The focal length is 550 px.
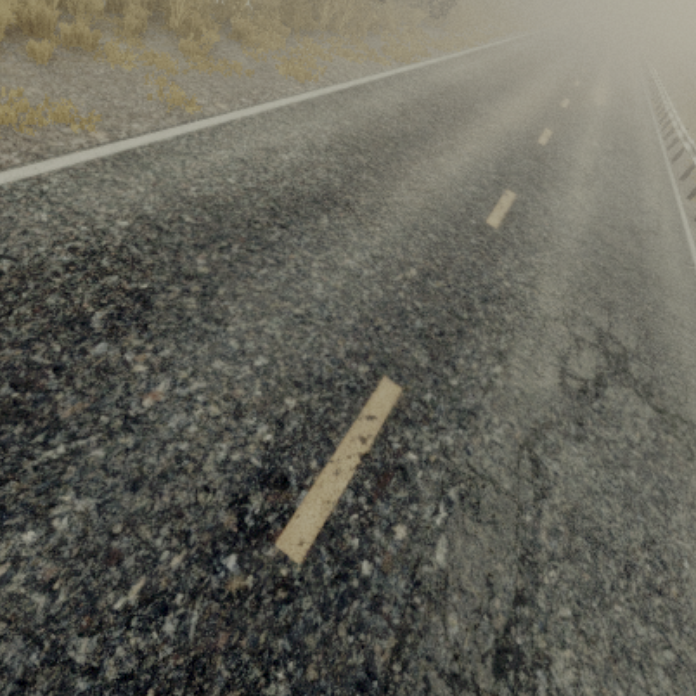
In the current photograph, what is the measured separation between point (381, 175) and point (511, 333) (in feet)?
9.71

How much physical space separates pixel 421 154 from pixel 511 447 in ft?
18.4

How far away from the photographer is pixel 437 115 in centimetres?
1075

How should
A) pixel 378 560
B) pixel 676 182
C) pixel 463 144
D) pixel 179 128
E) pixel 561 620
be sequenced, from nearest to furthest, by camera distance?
1. pixel 378 560
2. pixel 561 620
3. pixel 179 128
4. pixel 463 144
5. pixel 676 182

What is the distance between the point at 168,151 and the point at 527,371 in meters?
4.33

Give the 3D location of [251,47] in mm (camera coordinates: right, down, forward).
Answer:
(-1824, -5690, 9943)

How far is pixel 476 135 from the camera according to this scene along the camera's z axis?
10.7 m

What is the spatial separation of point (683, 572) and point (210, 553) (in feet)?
11.9

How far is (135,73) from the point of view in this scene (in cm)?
716

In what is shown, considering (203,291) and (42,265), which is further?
(203,291)

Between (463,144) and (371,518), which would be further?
(463,144)

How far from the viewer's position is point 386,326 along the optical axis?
16.3ft

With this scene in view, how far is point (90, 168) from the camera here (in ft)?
16.2

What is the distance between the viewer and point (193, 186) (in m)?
5.38

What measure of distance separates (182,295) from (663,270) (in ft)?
27.8

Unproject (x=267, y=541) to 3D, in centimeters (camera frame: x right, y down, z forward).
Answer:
(-45, 104, 309)

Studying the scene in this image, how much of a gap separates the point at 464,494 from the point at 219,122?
5.38 meters

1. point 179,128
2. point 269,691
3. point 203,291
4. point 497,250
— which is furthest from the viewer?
point 497,250

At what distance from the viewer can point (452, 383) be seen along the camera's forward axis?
4806mm

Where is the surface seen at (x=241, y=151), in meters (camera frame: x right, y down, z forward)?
(-1.28, -2.36, 6.36)

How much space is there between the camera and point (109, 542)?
2.72 metres

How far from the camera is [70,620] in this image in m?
2.44
